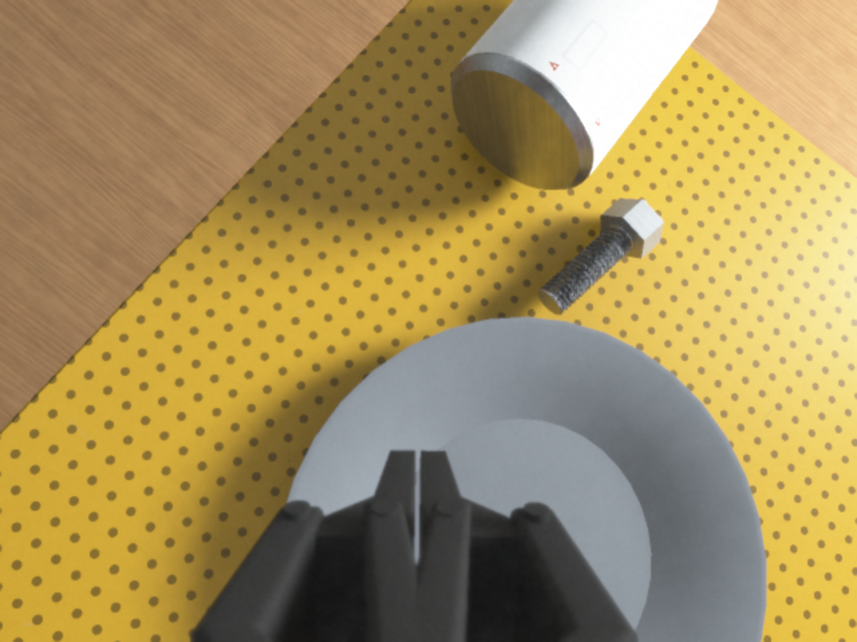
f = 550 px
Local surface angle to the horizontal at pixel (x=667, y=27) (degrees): 41
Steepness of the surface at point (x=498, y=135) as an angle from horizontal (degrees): 90
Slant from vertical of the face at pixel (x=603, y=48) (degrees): 75
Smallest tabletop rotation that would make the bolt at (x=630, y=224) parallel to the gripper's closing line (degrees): 43
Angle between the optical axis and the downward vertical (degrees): 11
